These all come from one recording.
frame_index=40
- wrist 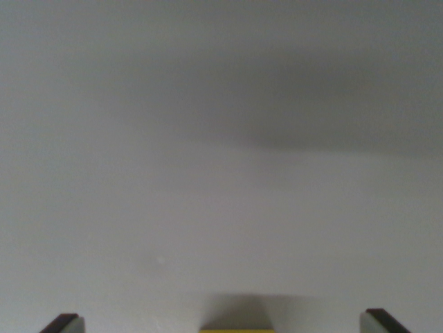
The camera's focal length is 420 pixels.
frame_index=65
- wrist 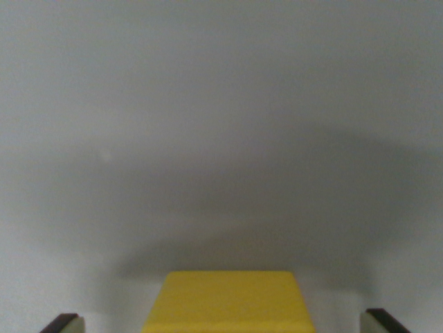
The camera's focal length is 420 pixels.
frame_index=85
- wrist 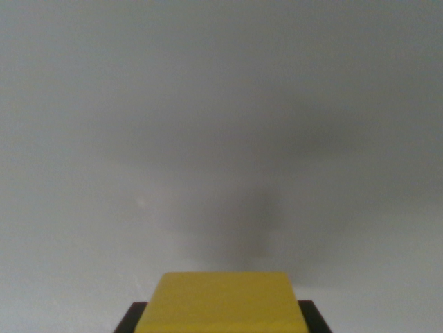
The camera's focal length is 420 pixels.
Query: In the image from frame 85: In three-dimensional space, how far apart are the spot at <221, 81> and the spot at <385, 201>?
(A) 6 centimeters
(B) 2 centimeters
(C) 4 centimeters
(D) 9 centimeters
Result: (D) 9 centimeters
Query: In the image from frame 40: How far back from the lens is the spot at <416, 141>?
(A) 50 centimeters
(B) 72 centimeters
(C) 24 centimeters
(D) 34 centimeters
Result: (C) 24 centimeters
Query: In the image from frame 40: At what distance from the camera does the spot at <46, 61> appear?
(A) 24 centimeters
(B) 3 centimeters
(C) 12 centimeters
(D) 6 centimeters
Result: (A) 24 centimeters
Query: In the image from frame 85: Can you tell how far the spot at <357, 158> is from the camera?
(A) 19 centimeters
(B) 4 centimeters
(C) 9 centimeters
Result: (A) 19 centimeters
